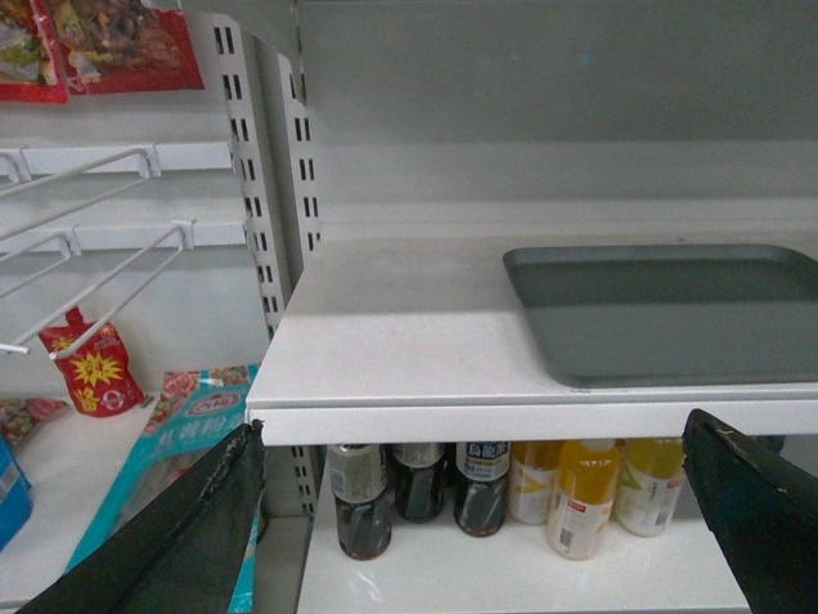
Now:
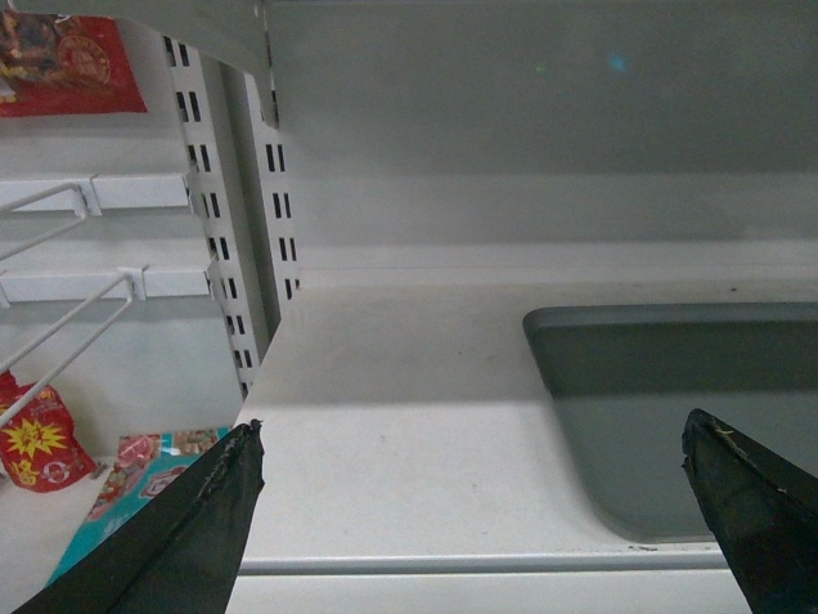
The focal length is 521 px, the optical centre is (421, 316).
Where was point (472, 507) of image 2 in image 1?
[459, 371]
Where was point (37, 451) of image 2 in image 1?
[98, 380]
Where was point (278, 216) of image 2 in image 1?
[303, 179]
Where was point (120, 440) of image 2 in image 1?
[165, 376]
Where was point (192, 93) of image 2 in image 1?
[235, 76]
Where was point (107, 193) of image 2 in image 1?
[166, 157]
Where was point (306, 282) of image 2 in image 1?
[326, 235]
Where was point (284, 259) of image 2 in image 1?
[308, 215]
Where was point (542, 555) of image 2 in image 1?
[508, 395]
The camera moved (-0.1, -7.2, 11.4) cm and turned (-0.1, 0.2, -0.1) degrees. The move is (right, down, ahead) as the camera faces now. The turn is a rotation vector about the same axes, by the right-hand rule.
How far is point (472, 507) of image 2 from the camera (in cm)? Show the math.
Same point in image 1: (459, 371)
Lens distortion: small
With the camera's turn undone = (459, 371) rotated by (0.1, -0.2, 0.1) degrees = (457, 370)
Parallax in y = 370 - 507 = -137 px
Pixels from centre = 370 - 316 = 54 px
Depth = (focal length * move down - pixels from centre * move ahead) / parallax = (521 * (-7.2) - 54 * 11.4) / (-137) = (-3751.2 - 615.6) / (-137) = -4366.8 / (-137) = 31.9 cm
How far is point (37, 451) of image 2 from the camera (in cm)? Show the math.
Same point in image 1: (98, 380)
Lens distortion: small
With the camera's turn undone = (98, 380) rotated by (0.1, -0.2, 0.1) degrees = (95, 379)
Parallax in y = 379 - 451 = -72 px
Pixels from centre = 379 - 316 = 63 px
Depth = (focal length * move down - pixels from centre * move ahead) / parallax = (521 * (-7.2) - 63 * 11.4) / (-72) = (-3751.2 - 718.2) / (-72) = -4469.4 / (-72) = 62.1 cm
